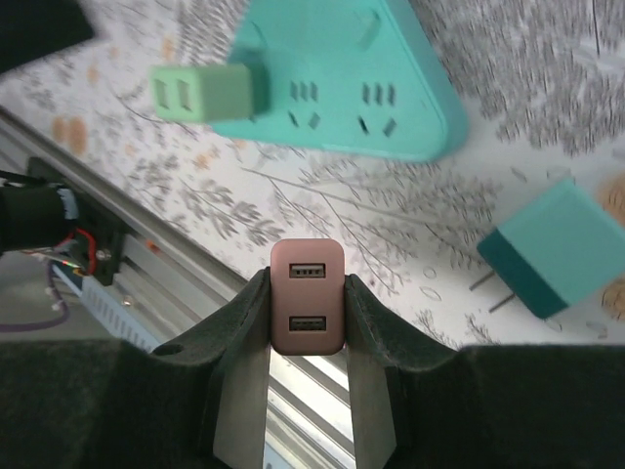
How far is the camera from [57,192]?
1.265 feet

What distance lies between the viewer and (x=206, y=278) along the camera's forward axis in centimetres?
30.3

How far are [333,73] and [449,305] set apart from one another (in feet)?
0.429

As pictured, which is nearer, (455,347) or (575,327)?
(575,327)

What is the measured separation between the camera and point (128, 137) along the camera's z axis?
344mm

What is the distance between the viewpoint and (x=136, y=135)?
0.337 meters

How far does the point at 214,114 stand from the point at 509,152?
0.457 ft

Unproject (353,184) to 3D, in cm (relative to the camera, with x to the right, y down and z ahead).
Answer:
(2.2, -2.8, 22.4)

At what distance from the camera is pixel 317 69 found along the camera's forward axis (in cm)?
19.1

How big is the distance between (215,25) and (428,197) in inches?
7.78

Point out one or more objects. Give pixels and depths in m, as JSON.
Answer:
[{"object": "pink plug", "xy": [307, 332], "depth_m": 0.126}]

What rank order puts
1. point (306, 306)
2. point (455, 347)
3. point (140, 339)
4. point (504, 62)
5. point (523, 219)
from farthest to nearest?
point (140, 339) > point (455, 347) > point (504, 62) > point (523, 219) > point (306, 306)

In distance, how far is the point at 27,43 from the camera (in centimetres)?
12.6

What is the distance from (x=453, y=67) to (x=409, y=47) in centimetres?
3.7

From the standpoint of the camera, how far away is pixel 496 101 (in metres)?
0.178

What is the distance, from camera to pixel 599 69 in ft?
0.513

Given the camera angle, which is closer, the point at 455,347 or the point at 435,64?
the point at 435,64

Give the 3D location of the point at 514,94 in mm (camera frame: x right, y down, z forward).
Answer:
(91, -63, 174)
